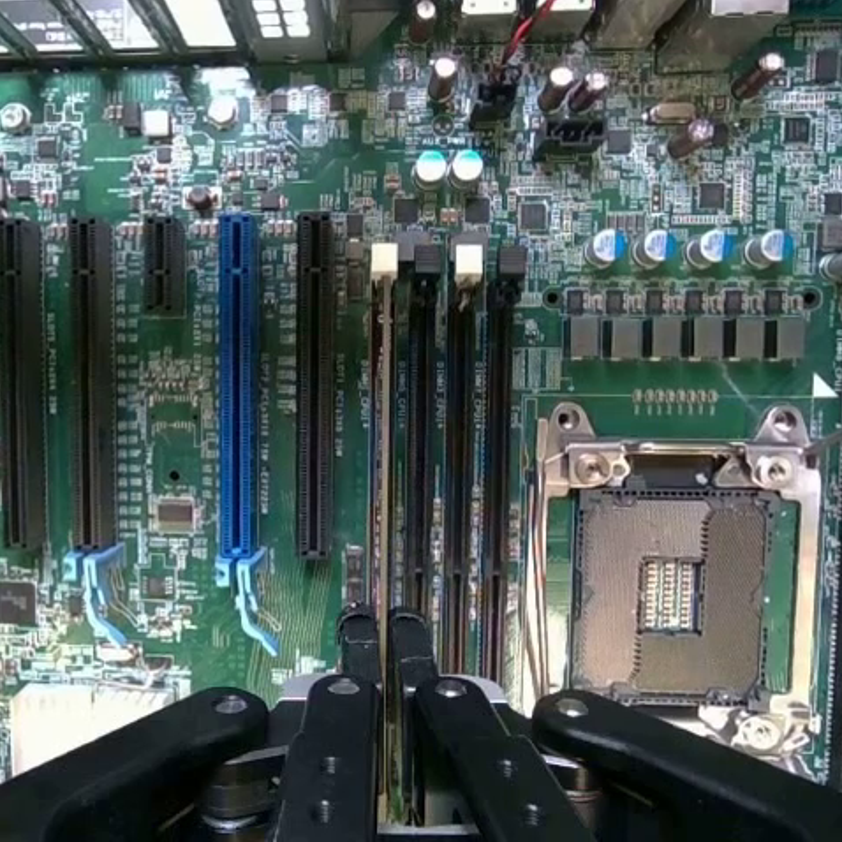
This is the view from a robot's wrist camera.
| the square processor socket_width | 5 cm. |
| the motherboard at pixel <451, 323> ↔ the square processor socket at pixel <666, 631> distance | 10 cm. |
